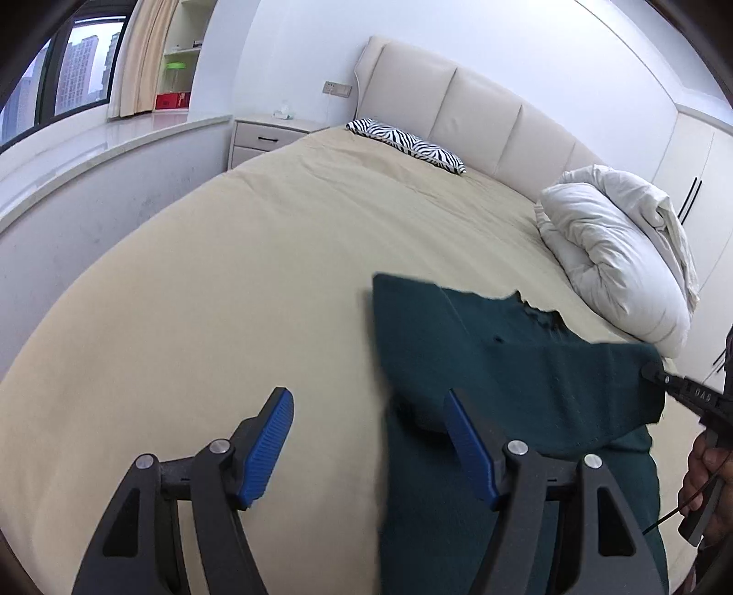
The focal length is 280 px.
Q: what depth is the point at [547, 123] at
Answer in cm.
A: 114.9 cm
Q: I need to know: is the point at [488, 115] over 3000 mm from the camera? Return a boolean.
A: False
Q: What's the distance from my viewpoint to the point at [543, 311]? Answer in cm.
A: 37.4 cm
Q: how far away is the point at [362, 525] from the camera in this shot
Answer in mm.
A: 127 mm
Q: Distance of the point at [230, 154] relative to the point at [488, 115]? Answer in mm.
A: 1566 mm
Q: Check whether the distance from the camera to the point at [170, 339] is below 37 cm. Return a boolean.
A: True
